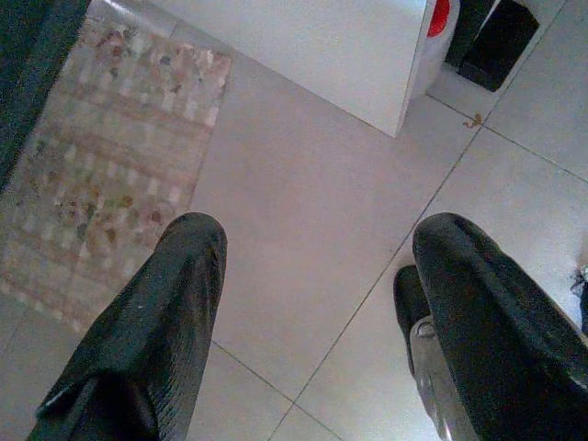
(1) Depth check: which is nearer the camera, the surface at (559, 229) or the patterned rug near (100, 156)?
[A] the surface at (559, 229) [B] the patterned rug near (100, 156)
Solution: A
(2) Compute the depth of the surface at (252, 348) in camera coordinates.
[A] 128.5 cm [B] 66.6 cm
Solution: B
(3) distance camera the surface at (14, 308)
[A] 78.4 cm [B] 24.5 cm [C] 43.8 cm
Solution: A
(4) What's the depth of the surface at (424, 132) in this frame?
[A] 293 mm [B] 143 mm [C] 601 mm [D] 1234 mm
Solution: C
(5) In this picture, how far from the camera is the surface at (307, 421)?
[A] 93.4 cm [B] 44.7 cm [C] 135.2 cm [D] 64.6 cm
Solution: D
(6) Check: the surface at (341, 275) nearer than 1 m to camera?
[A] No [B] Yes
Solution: B
